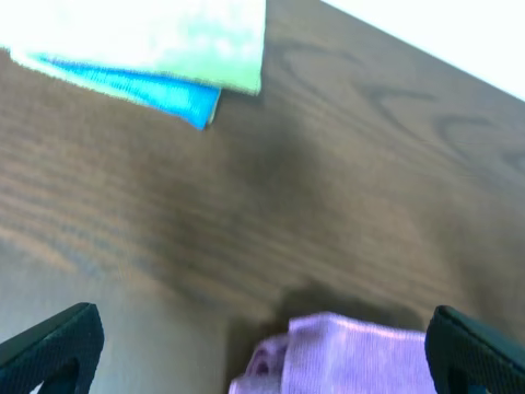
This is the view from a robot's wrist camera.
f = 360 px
(1) What move in the gripper's own frame would carry the fingertips to the cloth at (x=339, y=355)? No need to be exact.
Solution: right 5 cm, down 12 cm and forward 9 cm
